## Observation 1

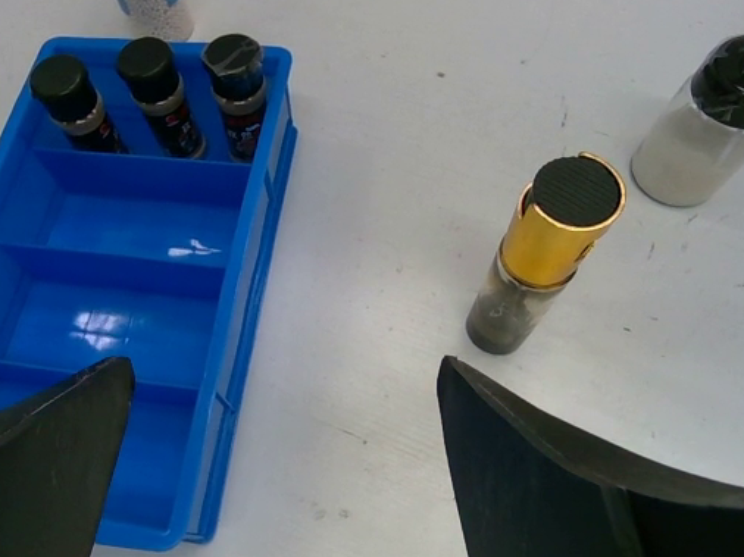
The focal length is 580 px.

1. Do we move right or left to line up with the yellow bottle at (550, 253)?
right
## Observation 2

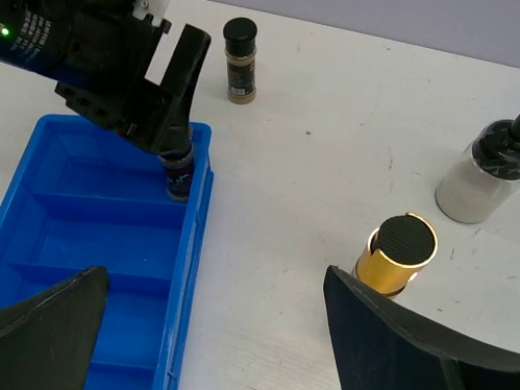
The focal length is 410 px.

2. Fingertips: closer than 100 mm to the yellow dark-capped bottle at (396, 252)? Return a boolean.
false
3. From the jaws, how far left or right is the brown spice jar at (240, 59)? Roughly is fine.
14 mm right
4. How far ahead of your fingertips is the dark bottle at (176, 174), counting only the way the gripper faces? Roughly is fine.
approx. 249 mm
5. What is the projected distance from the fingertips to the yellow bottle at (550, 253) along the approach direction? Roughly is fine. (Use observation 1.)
approx. 111 mm
